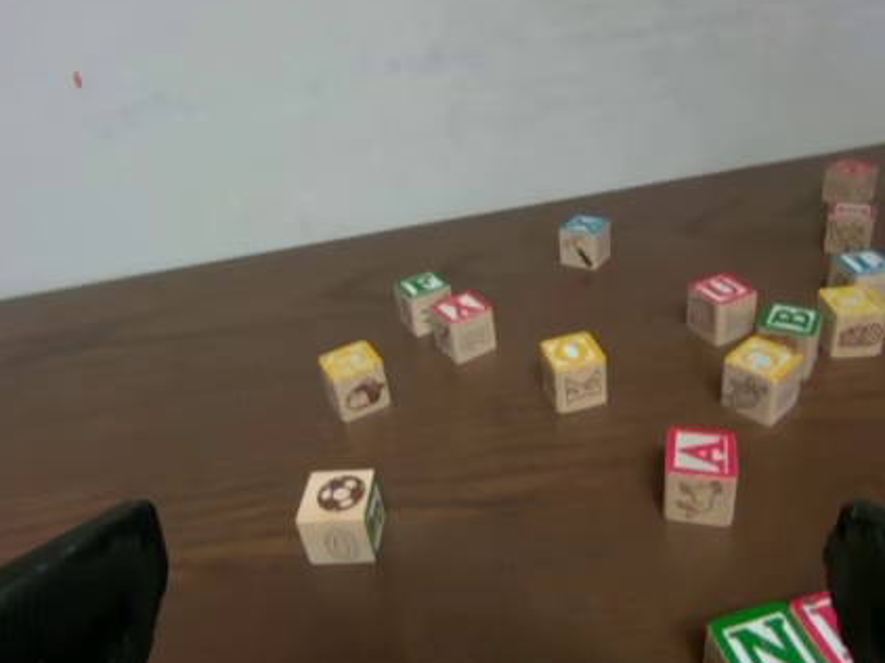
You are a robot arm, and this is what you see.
> After going 5 inches forward, am I still short of the blue-lettered cube near (869, 269)?
yes
> Give the straight-line distance between the blue-faced cube near (584, 233) and the tool tip.
16.9 inches
> How far apart sideways are the gripper tips and the blue-lettered cube near (869, 269), and in what direction?
9.3 inches to the right
